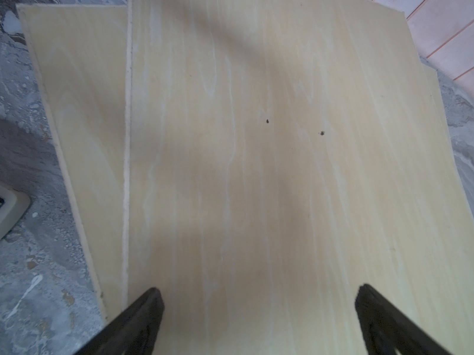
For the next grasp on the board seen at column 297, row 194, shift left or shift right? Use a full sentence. From the hand's current position, the board seen at column 297, row 194 is to the right.
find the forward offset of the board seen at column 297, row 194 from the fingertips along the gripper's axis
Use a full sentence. In the gripper's forward direction, the gap from the tips to the board seen at column 297, row 194 measures 6.0 cm.
